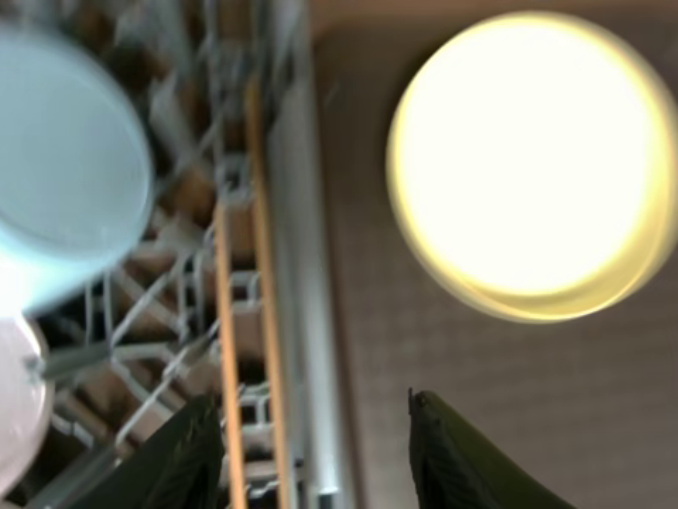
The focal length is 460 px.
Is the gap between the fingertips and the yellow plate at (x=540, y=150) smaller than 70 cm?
yes
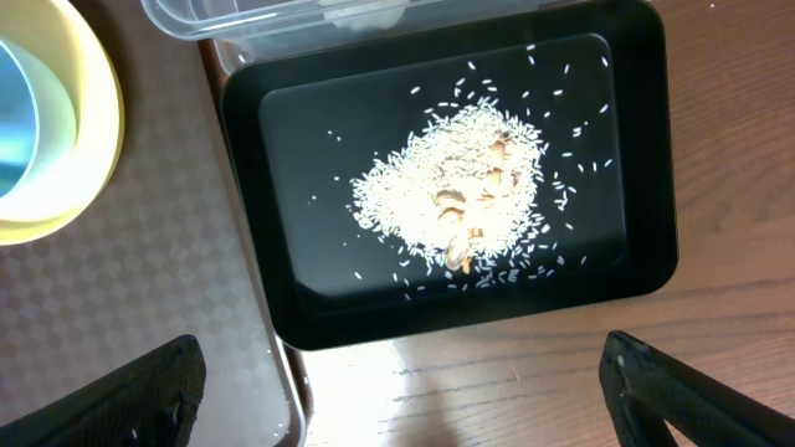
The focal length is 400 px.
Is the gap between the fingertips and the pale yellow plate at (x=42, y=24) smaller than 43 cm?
yes
